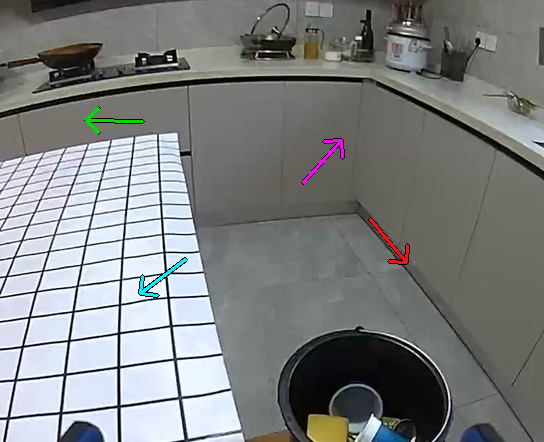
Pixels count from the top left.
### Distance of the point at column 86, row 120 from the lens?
Depth: 1.73 metres.

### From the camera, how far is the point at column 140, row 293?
Maybe 0.38 metres.

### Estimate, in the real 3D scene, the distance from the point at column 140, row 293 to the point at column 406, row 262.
They're about 1.65 metres apart.

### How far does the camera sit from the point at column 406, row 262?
1.85 metres.

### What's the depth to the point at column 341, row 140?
It's roughly 2.10 metres from the lens.

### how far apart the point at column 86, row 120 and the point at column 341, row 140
~1.21 metres

